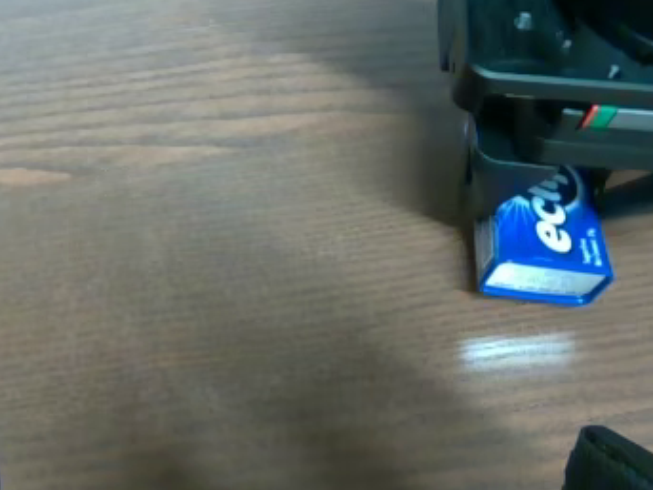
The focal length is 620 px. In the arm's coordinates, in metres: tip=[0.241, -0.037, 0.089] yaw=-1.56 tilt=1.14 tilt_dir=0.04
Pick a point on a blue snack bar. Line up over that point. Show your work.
Blue snack bar: at (539, 241)
Going straight down, the gripper lands: below the picture
Gap right in the picture ~ 0.083 m
Gap up in the picture ~ 0.094 m
Picture right, in the arm's axes = (cos(yaw), sin(yaw)) = (cos(-1.56), sin(-1.56)) = (0.011, -1.000)
Picture up, in the arm's axes = (-sin(yaw), cos(yaw)) = (1.000, 0.011)
Move = gap right * picture right + gap up * picture up = 0.083 * (0.011, -1.000) + 0.094 * (1.000, 0.011) = (0.095, -0.082) m
Goal = tip + move = (0.241, -0.037) + (0.095, -0.082) = (0.336, -0.119) m
Length of the move = sqrt(0.095**2 + (-0.082)**2) = 0.125 m
Lined up already (within 0.02 m)? 0.125 >= 0.02, so no
